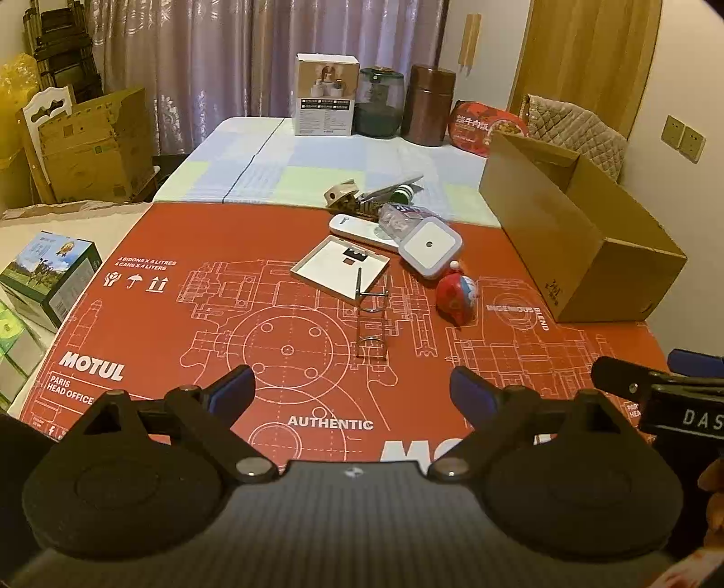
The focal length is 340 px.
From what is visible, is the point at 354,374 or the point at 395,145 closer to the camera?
the point at 354,374

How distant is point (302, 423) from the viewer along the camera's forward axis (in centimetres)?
25.9

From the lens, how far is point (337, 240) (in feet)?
1.424

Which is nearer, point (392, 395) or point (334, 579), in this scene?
point (334, 579)

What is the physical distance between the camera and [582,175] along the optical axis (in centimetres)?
53.7

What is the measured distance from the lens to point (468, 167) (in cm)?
68.4

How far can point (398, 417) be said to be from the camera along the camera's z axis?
0.271 metres

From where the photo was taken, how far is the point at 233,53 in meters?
1.254

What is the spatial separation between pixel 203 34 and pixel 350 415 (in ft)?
5.708

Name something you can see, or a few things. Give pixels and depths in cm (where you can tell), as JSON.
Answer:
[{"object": "flat white box", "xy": [342, 267], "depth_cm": 40.2}, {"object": "white carton", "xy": [326, 94], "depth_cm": 65.0}, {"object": "brown canister", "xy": [429, 104], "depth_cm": 68.1}, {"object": "dark glass jar", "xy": [378, 102]}, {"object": "red Motul mat", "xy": [226, 316], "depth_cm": 32.9}, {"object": "wire holder", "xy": [373, 326]}]

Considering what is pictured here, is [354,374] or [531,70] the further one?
[531,70]

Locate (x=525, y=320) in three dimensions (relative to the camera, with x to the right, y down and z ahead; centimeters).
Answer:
(20.3, 3.6, 36.8)

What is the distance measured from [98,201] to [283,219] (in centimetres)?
103.6

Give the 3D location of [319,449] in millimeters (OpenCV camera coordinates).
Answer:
(-27, 125, 243)

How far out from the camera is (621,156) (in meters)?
0.763

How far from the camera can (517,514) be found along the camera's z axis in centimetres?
4.3

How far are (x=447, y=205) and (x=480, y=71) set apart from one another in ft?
2.393

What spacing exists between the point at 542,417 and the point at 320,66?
734 millimetres
